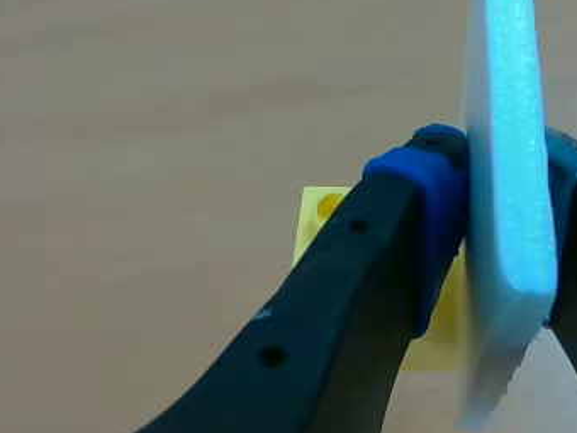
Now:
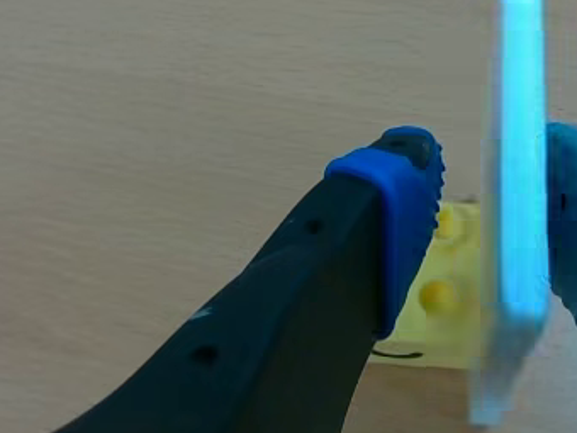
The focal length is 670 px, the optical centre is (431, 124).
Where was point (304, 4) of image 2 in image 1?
[71, 216]
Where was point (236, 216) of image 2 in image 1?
[25, 428]
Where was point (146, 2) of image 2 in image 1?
out of view
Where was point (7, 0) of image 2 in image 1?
out of view
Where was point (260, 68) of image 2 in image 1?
[37, 286]
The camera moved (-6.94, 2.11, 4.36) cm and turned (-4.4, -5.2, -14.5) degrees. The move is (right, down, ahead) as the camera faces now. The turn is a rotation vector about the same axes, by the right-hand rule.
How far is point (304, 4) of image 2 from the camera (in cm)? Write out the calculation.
Same point in image 1: (71, 216)
Lens distortion: small
Corrected for the turn = (71, 216) rotated by (4.4, 5.2, 14.5) degrees = (142, 81)
Disparity in x = 142 − 304 = -162 px
Pixels from centre = 142 − 431 = -289 px
Depth = (focal length × move right − pixels from centre × move ahead) ÷ disparity = (670 × (-6.94) − (-289) × 4.36) ÷ (-162) = (-4649.8 − (-1260.04)) ÷ (-162) = -3389.76 ÷ (-162) = 20.9 cm
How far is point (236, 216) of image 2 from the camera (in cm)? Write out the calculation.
Same point in image 1: (25, 428)
Lens distortion: too large to triangulate
Depth by eye ≈ 16.8 cm
